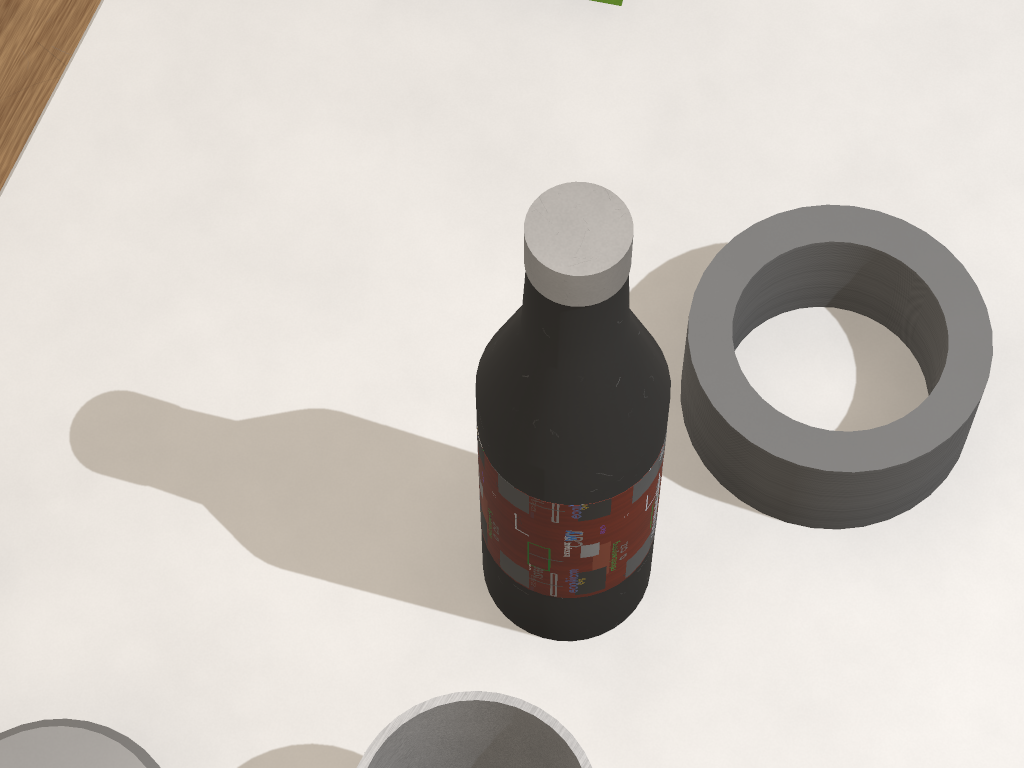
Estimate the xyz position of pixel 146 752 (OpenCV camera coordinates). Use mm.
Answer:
(-121, 122, 808)

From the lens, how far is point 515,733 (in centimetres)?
76.9

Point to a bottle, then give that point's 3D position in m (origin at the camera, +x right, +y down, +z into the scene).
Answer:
(571, 426), at (0.018, 0.013, 0.723)

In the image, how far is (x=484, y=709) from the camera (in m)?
0.760

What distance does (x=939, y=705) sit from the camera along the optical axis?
33.33 inches

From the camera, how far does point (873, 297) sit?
0.904 meters

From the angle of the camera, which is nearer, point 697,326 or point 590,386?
point 590,386

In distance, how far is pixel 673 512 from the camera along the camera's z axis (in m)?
0.881

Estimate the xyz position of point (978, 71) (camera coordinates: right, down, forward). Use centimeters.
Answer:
(18.5, -12.4, 96.8)

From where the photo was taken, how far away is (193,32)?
979 mm

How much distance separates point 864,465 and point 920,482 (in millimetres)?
35

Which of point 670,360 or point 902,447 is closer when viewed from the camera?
point 902,447

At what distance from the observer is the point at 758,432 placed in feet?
2.762

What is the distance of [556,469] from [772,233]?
0.599ft

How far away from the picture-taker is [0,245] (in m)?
0.934

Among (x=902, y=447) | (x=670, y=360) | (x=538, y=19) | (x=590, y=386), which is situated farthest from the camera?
(x=538, y=19)

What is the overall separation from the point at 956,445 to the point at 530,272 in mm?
245

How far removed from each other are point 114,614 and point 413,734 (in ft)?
0.501
